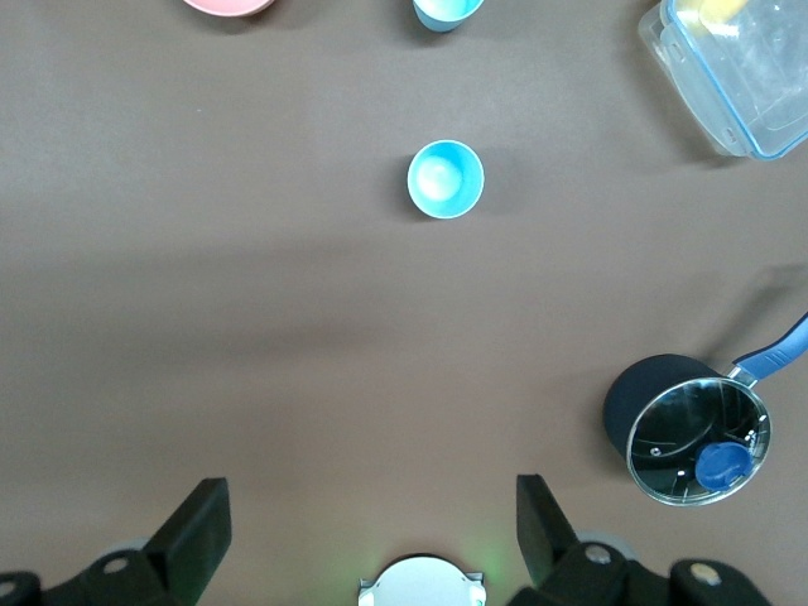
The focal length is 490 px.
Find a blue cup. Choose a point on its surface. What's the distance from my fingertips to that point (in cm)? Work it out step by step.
Where the fingertips would meet: at (374, 482), depth ≈ 16.4 cm
Blue cup: at (445, 177), depth ≈ 55.4 cm
Ahead = object depth − fingertip depth = 55.4 − 16.4 = 39.0 cm
Right of the fingertips ≈ 5.4 cm
Down from the fingertips ≈ -20.4 cm
Distance = √(ahead² + right² + down²) = √(39.0² + 5.4² + (-20.4)²) = 44.3 cm
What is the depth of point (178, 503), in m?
0.68
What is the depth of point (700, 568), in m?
0.10
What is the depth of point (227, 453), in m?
0.66
